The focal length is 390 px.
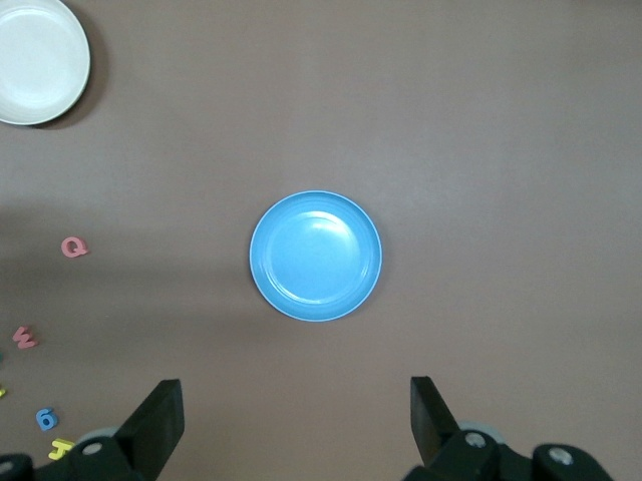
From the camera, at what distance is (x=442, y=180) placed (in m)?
0.60

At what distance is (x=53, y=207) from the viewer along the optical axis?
1.968 ft

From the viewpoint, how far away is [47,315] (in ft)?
2.00

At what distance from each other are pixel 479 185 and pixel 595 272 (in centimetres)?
23.0

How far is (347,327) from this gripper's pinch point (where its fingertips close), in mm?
455

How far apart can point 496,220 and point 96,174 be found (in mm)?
624

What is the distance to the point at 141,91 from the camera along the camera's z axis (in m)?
0.59

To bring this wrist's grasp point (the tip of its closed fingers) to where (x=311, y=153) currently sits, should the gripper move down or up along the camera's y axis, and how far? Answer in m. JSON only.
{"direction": "up", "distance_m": 0.195}

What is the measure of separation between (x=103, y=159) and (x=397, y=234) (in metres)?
0.47

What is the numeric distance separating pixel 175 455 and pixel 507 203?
66.4 centimetres

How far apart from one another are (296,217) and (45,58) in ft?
1.48

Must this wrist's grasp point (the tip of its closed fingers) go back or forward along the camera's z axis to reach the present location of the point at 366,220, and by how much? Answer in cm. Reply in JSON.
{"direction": "forward", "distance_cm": 41.7}

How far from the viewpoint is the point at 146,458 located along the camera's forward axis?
11.9 centimetres

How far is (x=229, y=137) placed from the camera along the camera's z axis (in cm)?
59.4

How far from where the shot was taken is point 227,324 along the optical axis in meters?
0.61

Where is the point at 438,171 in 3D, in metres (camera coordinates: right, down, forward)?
(0.178, -0.108, 0.597)

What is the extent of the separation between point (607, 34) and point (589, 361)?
0.51 m

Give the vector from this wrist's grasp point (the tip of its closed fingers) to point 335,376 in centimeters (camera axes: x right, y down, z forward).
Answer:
(3.0, 15.3, 45.1)

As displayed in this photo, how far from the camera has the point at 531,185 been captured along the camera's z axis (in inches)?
23.55

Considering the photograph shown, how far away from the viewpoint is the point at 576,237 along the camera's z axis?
60.2 centimetres

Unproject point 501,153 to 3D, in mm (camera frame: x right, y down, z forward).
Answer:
(274, -136, 596)

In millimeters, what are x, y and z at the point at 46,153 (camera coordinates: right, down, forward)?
(-428, -137, 595)
